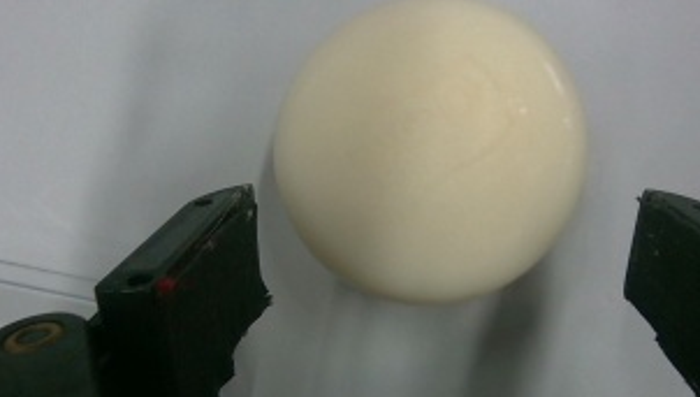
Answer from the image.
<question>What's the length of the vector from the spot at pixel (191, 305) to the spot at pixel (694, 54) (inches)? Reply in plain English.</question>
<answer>I get 5.4in.</answer>
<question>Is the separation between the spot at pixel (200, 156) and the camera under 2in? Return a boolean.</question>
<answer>false</answer>
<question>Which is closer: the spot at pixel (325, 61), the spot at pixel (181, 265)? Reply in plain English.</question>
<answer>Looks like the spot at pixel (181, 265).</answer>
